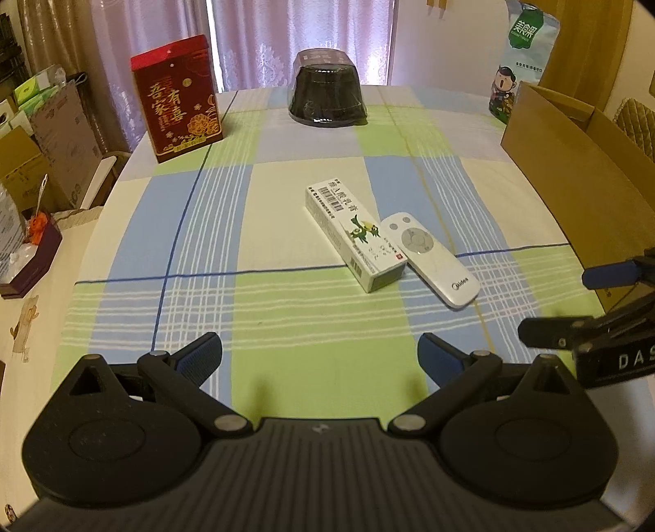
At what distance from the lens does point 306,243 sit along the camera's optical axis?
0.29 meters

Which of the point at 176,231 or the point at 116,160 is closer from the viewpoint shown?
the point at 176,231

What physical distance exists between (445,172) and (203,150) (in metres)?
0.34

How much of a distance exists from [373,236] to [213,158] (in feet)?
0.84

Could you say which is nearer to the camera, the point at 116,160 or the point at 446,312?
the point at 446,312

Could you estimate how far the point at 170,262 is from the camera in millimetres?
279

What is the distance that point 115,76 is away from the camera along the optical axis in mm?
1004

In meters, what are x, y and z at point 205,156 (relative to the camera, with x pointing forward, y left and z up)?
(0.388, 0.161, 0.145)

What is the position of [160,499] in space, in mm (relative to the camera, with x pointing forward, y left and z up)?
(34, 27, -41)

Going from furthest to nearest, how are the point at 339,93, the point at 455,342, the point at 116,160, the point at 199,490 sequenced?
the point at 116,160, the point at 339,93, the point at 455,342, the point at 199,490

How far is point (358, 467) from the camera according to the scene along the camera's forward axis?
47 millimetres

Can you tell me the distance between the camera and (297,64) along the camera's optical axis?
42.8 cm

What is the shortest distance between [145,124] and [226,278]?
25.6 cm

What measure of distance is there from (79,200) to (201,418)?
1146 millimetres

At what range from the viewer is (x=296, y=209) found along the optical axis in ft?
1.07

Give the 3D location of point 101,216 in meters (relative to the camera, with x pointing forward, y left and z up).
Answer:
(0.320, 0.284, 0.058)

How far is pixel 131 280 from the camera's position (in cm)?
26.4

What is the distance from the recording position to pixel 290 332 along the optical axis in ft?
0.78

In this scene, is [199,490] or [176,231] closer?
[199,490]

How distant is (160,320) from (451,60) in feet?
3.33

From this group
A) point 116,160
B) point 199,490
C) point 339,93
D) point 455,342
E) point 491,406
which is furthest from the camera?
point 116,160

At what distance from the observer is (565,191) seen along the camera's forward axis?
29.6 centimetres

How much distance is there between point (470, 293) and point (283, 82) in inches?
54.28
